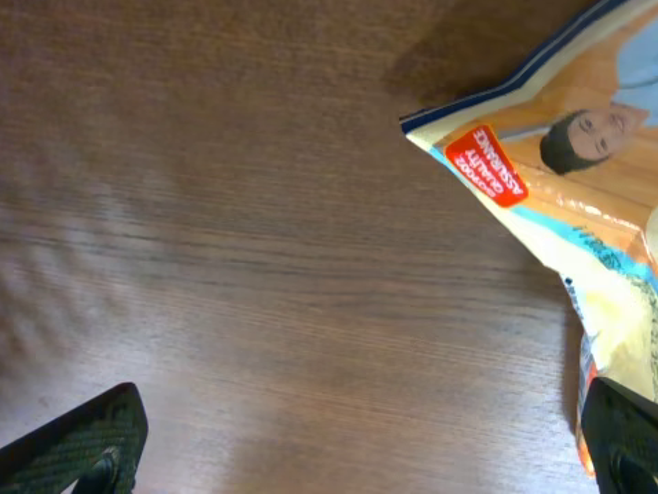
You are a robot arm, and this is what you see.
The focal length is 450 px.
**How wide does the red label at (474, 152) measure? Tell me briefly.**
The red label at (474, 152) is roughly 1.4cm across.

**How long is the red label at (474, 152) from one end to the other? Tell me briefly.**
The estimate for the length of the red label at (474, 152) is 2.8cm.

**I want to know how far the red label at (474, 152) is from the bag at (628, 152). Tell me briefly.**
Measured point to point, the red label at (474, 152) and the bag at (628, 152) are 4.6cm apart.

